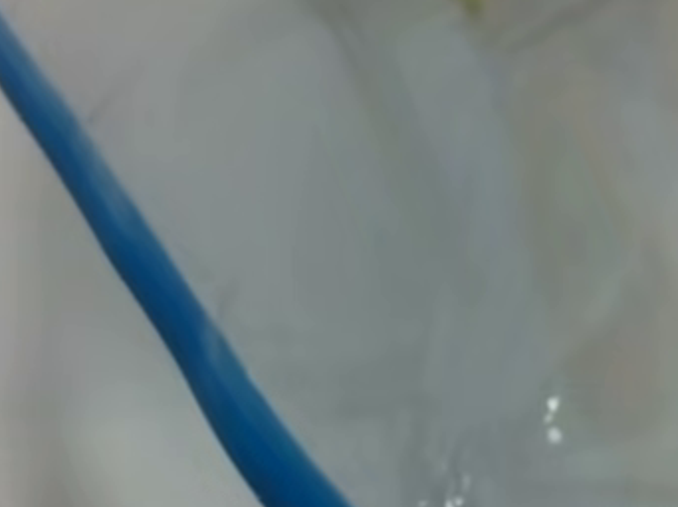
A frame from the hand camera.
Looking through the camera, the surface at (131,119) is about 512 millimetres away.
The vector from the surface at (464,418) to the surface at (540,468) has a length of 33 millimetres.
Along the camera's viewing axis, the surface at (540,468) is 347 millimetres out.
